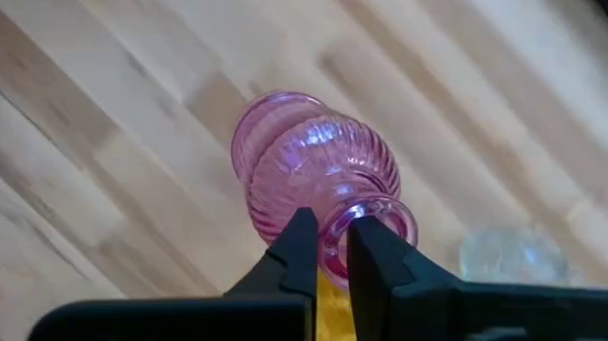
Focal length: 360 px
[request] please estimate depth for pixel (261,143)
(1) 14.3 cm
(2) 4.1 cm
(3) 7.7 cm
(4) 26.6 cm
[reply] 1
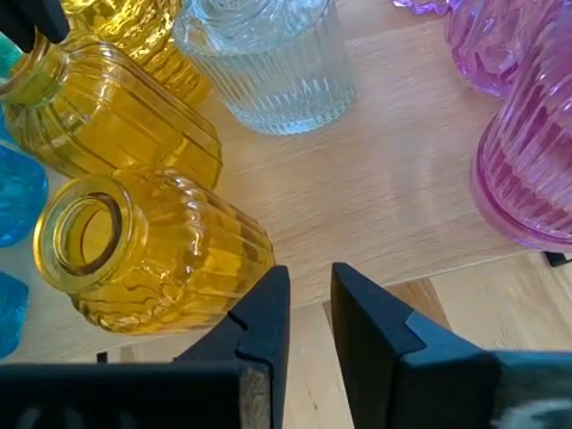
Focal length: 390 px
[request] please estimate depth for pixel (241,39)
(1) 52.8 cm
(2) 22.4 cm
(3) 34.4 cm
(4) 14.6 cm
[reply] 4
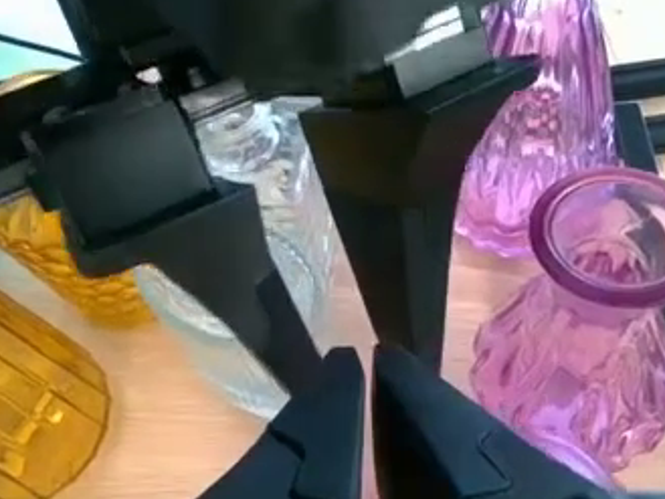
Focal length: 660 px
[request] please estimate depth for pixel (583,5)
(1) 21.4 cm
(2) 36.8 cm
(3) 63.3 cm
(4) 12.4 cm
[reply] 1
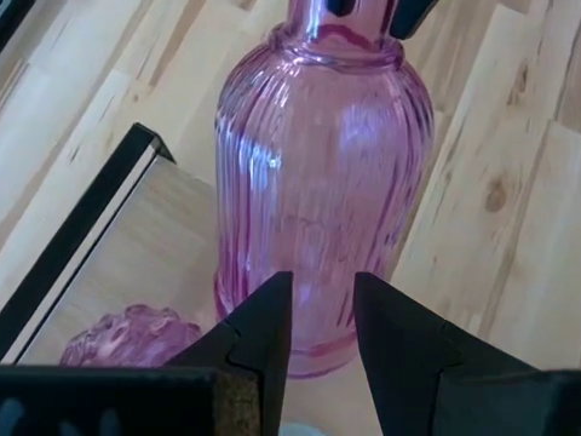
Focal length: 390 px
[request] please estimate depth for pixel (176,38)
(1) 37.2 cm
(2) 349.3 cm
(3) 78.5 cm
(4) 165.6 cm
[reply] 1
